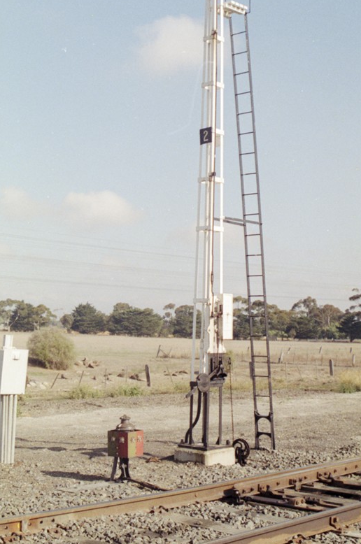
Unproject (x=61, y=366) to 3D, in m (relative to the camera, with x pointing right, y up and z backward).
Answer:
(-6.31, -5.05, -40.28)

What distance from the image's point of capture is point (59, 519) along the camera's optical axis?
8.23 m

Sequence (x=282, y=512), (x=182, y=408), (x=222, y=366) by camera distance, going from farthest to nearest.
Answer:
(x=182, y=408) → (x=222, y=366) → (x=282, y=512)

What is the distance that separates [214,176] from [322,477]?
16.8 feet

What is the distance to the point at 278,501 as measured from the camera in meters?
9.56

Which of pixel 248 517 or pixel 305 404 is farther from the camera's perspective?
pixel 305 404

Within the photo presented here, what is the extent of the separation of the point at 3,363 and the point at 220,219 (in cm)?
426

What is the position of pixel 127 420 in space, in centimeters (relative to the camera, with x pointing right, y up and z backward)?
(-73, -206, -1046)

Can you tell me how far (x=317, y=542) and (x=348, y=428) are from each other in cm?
1021

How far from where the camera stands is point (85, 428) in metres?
17.0

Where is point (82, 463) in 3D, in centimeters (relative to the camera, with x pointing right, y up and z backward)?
(-159, -310, -1229)

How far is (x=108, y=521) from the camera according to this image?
844cm

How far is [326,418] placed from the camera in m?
19.9

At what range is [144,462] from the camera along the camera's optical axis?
12.4 meters

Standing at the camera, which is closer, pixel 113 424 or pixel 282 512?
pixel 282 512

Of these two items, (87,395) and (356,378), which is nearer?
(87,395)

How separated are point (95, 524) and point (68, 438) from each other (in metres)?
7.30

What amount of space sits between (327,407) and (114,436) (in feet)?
45.7

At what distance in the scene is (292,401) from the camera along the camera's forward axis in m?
24.7

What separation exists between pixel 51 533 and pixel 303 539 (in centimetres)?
264

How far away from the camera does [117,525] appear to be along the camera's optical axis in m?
8.31

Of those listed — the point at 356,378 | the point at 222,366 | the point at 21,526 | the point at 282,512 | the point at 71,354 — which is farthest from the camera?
the point at 71,354

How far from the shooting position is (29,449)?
44.7 ft
